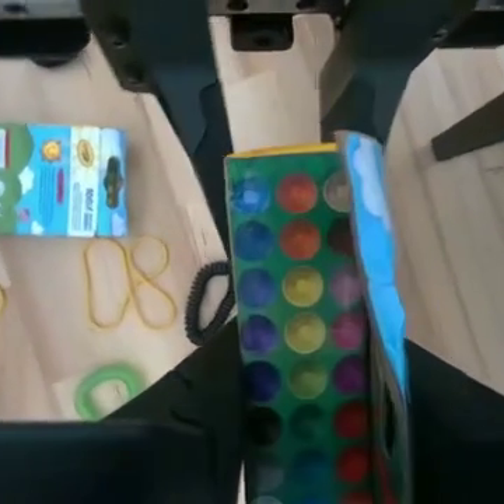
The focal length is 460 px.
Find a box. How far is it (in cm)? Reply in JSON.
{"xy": [42, 177], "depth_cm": 29.6}
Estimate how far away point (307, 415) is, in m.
0.085
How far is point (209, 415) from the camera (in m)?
0.061
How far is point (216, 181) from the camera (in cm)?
11.8
